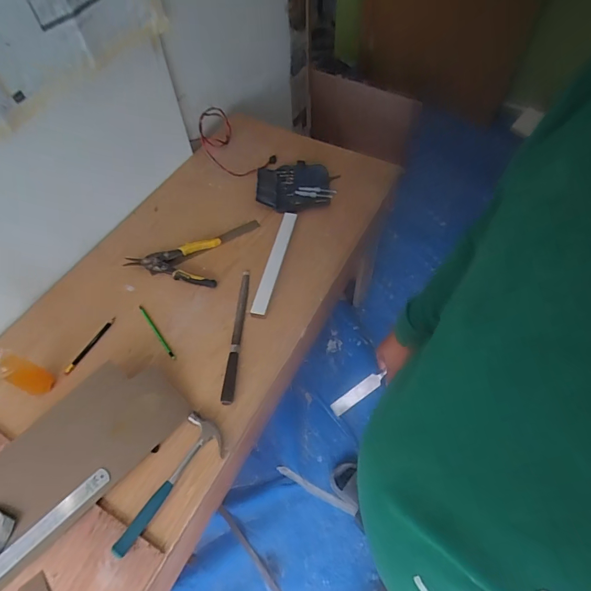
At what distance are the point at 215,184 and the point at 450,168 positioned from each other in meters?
1.09

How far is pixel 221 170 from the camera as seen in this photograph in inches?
43.43

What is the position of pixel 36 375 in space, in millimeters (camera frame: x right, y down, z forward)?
(-506, 156, 758)

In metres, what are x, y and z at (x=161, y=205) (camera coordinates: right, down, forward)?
(-0.365, -0.247, 1.058)

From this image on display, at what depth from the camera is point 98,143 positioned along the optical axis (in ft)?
3.30

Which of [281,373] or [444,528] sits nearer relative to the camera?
[444,528]

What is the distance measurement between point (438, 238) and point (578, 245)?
62.62 inches

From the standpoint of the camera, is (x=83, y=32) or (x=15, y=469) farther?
(x=83, y=32)

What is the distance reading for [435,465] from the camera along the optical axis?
27.1 cm

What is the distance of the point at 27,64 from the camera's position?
72.5cm

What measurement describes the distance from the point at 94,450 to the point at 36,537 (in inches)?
5.96

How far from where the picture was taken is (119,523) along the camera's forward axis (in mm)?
670

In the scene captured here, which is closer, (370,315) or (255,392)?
(255,392)

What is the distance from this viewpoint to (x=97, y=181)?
1.13 metres

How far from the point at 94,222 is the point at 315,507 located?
1.14m

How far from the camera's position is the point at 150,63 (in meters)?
0.84

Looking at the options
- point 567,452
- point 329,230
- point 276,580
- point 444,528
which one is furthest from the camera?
point 276,580

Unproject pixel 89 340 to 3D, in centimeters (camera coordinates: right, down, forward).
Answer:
(-47.9, 10.6, 90.3)

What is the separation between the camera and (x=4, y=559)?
0.63m

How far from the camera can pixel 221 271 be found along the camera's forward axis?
0.93m

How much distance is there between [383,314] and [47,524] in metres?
1.23

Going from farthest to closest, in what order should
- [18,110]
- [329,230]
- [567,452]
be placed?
[329,230] → [18,110] → [567,452]

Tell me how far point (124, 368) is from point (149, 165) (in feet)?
2.23
